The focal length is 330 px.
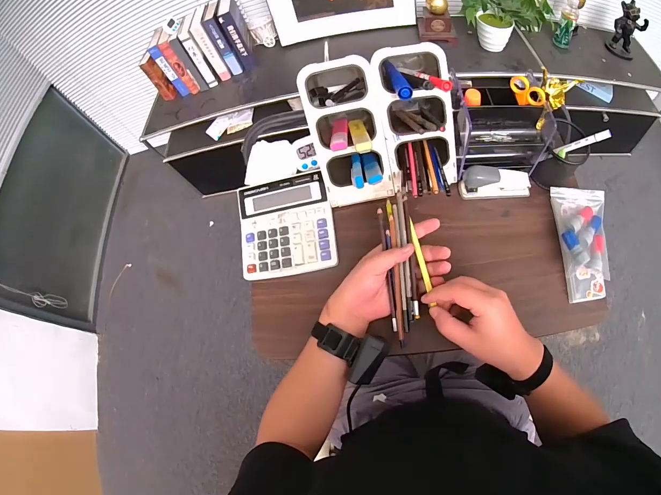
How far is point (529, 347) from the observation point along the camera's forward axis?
0.334m

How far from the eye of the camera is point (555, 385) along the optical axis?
31.4 cm

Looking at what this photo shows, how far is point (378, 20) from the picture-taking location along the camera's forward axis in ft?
3.165

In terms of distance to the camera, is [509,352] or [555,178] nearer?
[509,352]

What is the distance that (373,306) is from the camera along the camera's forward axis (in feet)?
1.454

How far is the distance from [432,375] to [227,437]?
975 mm

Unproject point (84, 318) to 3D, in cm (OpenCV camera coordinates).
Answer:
(-135.6, 39.2, 142.6)

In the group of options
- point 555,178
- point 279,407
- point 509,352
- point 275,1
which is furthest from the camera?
point 275,1

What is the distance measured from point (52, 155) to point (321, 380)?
1994 mm

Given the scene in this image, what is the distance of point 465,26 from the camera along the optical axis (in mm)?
908

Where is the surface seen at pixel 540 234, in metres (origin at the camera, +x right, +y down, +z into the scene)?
(0.344, -0.021, 0.467)

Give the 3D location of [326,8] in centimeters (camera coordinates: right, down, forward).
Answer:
(-2.3, -84.1, 94.6)

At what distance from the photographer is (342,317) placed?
0.443 metres

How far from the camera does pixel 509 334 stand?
333 millimetres

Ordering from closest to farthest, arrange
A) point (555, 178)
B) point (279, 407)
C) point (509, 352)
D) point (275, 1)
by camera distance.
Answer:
point (509, 352)
point (279, 407)
point (555, 178)
point (275, 1)

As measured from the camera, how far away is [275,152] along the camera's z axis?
60.2cm

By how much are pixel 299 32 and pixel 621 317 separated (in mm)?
1699

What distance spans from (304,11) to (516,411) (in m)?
1.305

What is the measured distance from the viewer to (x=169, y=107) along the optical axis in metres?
1.138

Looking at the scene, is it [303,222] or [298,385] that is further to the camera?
[303,222]

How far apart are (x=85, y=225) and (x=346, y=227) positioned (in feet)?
5.721

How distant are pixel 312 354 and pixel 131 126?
1.818 m
